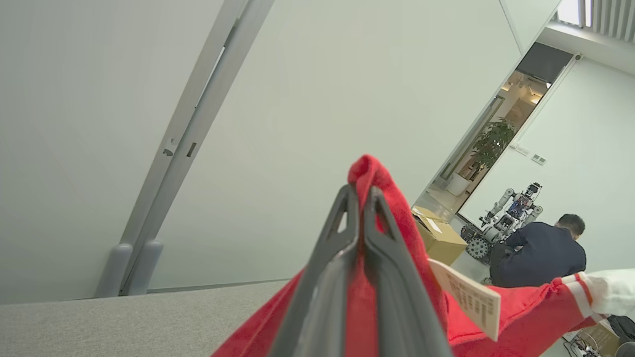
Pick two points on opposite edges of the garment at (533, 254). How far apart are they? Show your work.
Actual span ~ 62.2 cm
Endpoints: (491, 269), (575, 240)
Span in the image = sqrt((575 - 491)**2 + (269 - 240)**2) = 89 px
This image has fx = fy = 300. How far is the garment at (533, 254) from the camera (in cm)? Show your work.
Distance = focal length * actual span / span in the image = 300 * 62.2 / 89 = 209.7 cm
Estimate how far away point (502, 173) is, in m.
3.70
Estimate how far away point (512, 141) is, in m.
3.70
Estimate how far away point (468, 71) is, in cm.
104.3
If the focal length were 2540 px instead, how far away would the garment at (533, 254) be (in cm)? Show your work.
Distance = focal length * actual span / span in the image = 2540 * 62.2 / 89 = 1775.1 cm
